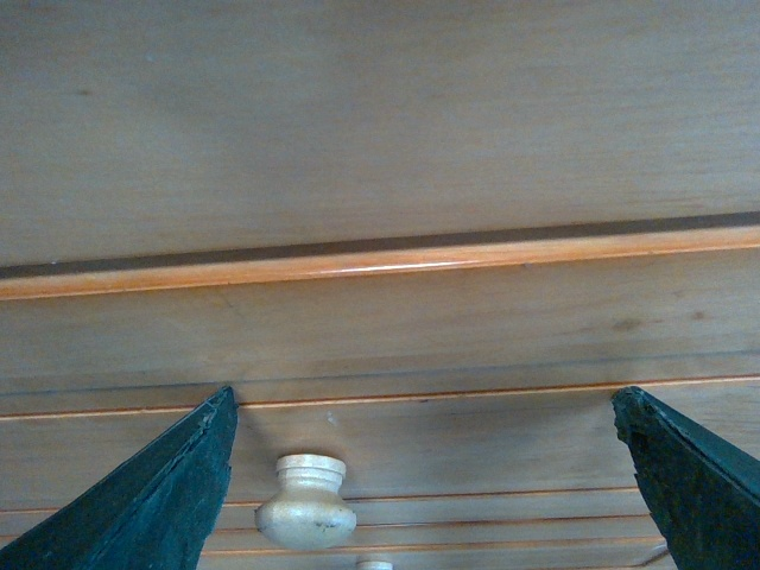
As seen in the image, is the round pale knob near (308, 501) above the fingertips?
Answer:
no
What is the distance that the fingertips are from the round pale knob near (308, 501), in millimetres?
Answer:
40
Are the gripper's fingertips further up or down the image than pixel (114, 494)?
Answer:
up
